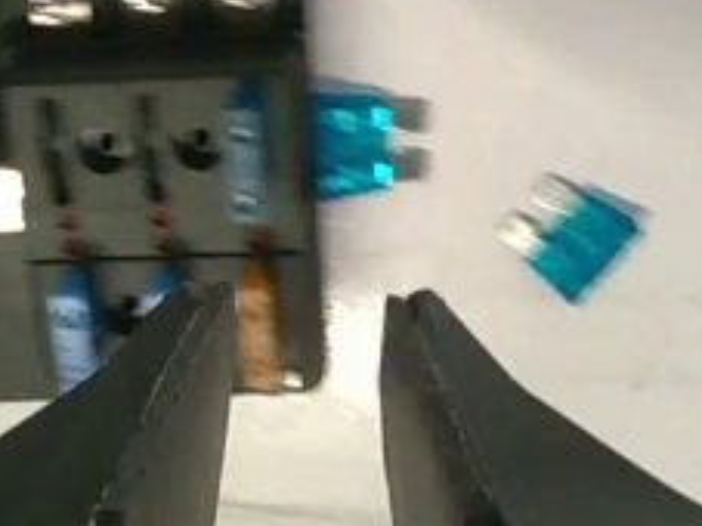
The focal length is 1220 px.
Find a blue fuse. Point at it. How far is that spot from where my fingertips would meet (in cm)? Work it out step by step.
Where the fingertips would meet: at (281, 313), depth ≈ 14.9 cm
Blue fuse: at (570, 233), depth ≈ 21.5 cm
Forward = object depth − fingertip depth = 21.5 − 14.9 = 6.6 cm
Right of the fingertips ≈ 4.8 cm
Down from the fingertips ≈ -0.6 cm
Straight-line distance = √(forward² + right² + down²) = √(6.6² + 4.8² + (-0.6)²) = 8.2 cm
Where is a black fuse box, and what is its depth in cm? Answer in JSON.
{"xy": [88, 66], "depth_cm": 18.5}
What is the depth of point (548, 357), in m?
0.228
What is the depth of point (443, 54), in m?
0.204
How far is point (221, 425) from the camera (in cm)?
14.1
